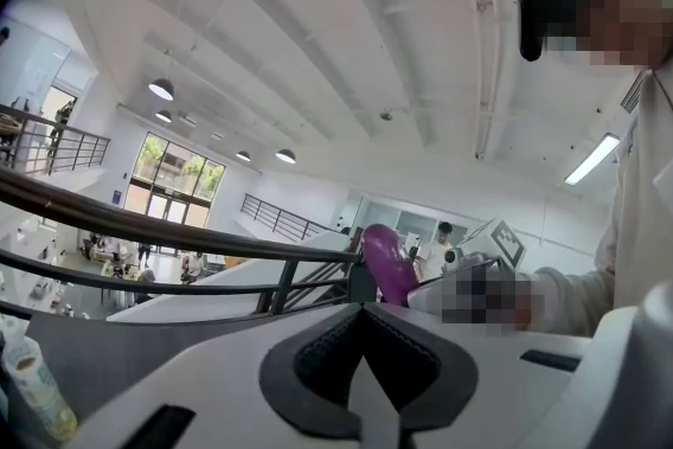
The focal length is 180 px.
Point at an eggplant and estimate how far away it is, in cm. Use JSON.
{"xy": [388, 262], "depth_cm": 17.3}
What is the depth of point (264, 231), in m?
5.584
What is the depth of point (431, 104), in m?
2.661
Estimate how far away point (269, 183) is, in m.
6.173
